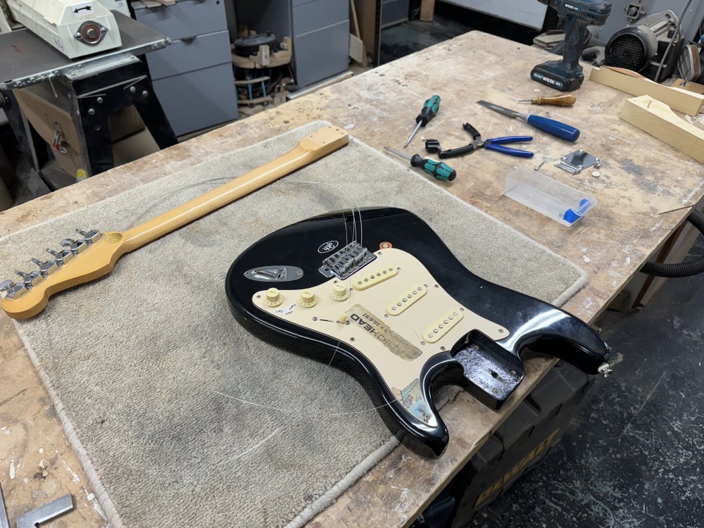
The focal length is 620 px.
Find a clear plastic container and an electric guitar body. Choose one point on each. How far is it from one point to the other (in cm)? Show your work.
Clear plastic container: pixel (548, 196), depth ≈ 94.2 cm
Electric guitar body: pixel (400, 315), depth ≈ 72.6 cm
Gap across the image ≈ 29.3 cm
Depth gap = 94.2 - 72.6 = 21.6 cm
Distance = √(gap across the image² + depth gap²) = √(29.3² + 21.6²) = 36.4 cm
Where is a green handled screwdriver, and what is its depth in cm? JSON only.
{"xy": [429, 166], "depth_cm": 98.0}
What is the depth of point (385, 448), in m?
0.667
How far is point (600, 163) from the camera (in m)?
1.020
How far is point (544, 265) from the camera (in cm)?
84.3
